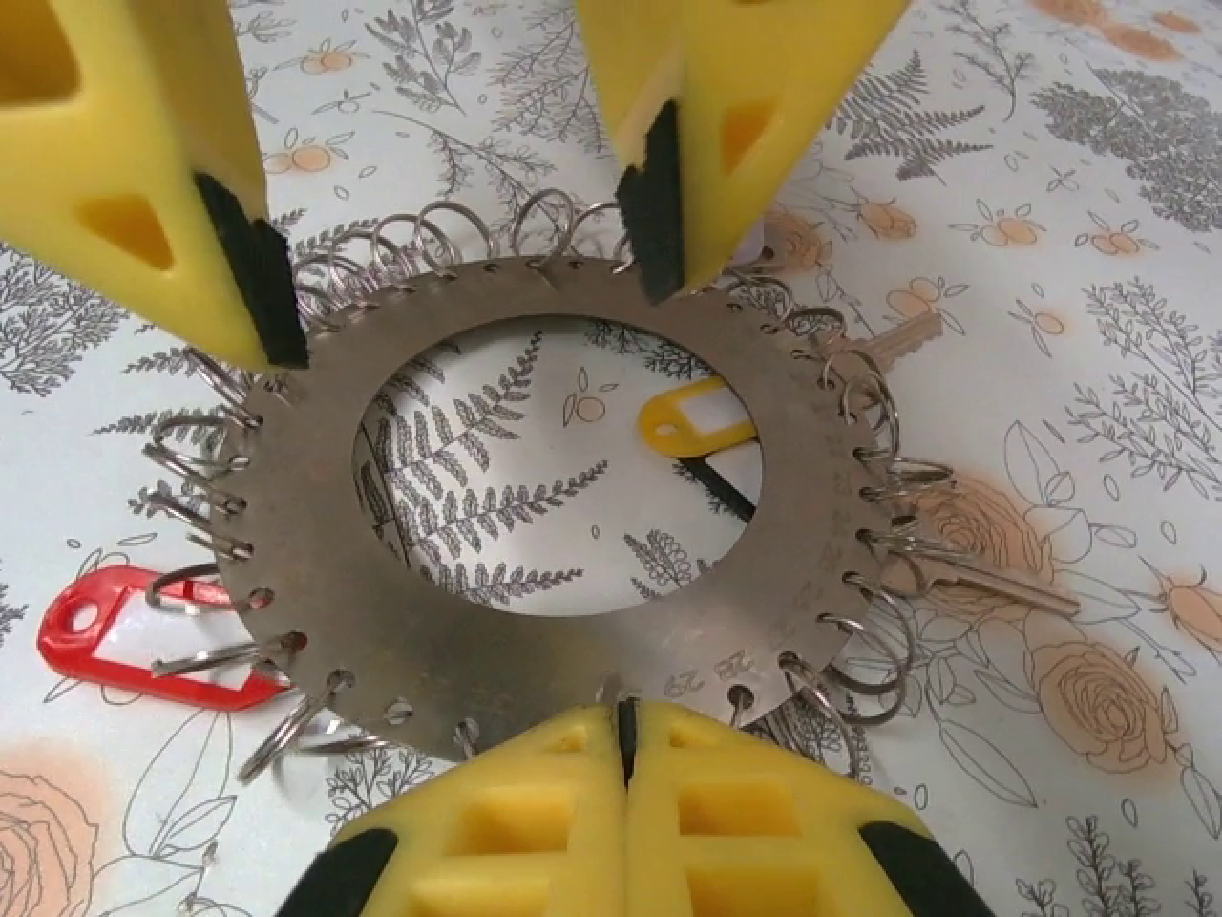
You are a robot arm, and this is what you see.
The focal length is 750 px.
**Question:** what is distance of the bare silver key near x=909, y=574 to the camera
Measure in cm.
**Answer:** 16.2 centimeters.

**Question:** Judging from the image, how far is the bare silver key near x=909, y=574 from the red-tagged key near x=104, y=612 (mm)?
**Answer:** 162 millimeters.

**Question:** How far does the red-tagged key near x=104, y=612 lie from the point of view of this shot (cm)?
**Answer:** 13.9 centimeters.

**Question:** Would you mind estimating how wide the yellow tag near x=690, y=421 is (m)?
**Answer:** 0.026 meters.

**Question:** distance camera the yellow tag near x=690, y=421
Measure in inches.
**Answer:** 7.0 inches.

